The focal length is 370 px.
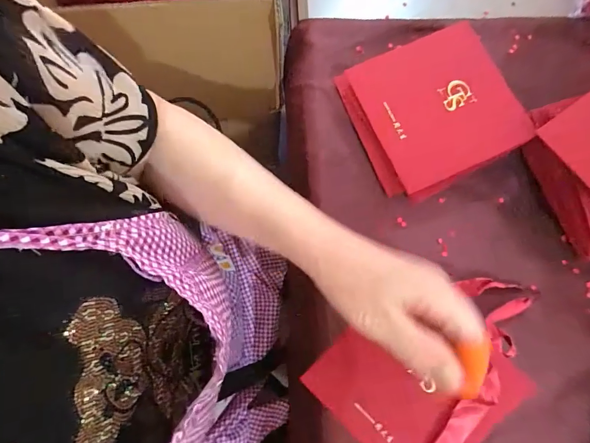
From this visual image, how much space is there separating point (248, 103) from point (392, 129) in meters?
0.214

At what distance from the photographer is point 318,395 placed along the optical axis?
1.079 ft

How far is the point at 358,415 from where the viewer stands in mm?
327

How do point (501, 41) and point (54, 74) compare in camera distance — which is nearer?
point (54, 74)

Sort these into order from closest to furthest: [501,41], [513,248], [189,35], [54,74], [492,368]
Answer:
[54,74] → [492,368] → [513,248] → [501,41] → [189,35]

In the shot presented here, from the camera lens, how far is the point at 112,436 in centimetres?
21.6

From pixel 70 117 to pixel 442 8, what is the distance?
413 mm

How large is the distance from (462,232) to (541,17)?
0.915 ft

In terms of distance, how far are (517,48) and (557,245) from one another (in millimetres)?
226

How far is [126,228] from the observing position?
0.228 metres

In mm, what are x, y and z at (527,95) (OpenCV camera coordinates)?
(268, -146, 430)

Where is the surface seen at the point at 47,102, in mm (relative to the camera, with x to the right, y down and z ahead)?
(-130, -62, 196)

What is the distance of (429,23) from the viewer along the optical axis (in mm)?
421

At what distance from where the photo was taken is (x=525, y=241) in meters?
0.379

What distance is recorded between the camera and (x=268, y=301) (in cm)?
53.6

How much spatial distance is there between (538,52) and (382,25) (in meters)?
0.183

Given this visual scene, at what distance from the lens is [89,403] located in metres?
0.203

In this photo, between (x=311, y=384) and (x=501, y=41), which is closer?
(x=311, y=384)

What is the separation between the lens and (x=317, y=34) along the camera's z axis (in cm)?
41.9

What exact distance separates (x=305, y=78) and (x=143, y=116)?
199 millimetres

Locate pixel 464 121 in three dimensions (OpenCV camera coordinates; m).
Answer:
(0.164, -0.097, 0.360)

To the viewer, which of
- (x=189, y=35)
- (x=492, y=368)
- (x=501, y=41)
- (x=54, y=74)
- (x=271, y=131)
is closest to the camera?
(x=54, y=74)

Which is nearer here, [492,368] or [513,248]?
[492,368]
